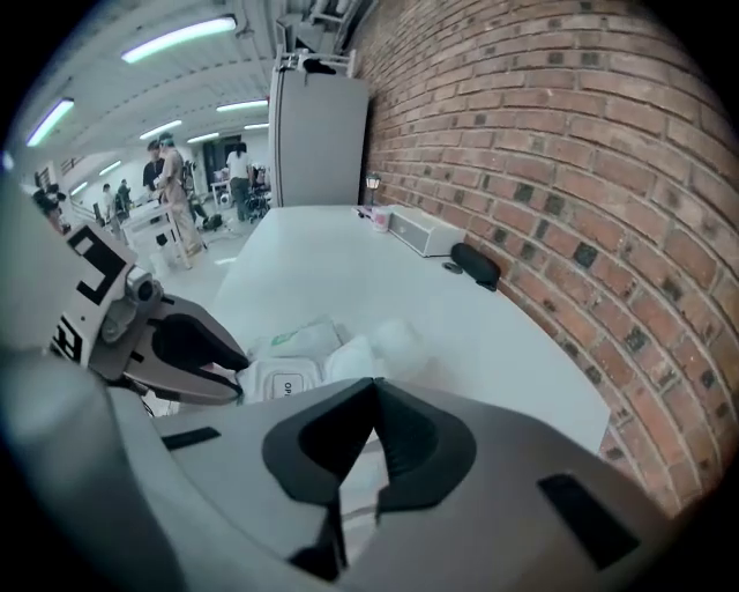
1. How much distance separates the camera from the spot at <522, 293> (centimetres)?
I'd say 33.1 centimetres.
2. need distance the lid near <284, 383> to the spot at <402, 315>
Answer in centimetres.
It comes to 19.4 centimetres.
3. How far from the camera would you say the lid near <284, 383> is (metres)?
Estimated at 0.133 metres.
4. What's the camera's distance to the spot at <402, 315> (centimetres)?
Somewhere near 27.5 centimetres.
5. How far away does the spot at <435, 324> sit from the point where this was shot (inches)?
10.5 inches from the camera.
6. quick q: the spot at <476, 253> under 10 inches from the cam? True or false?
false
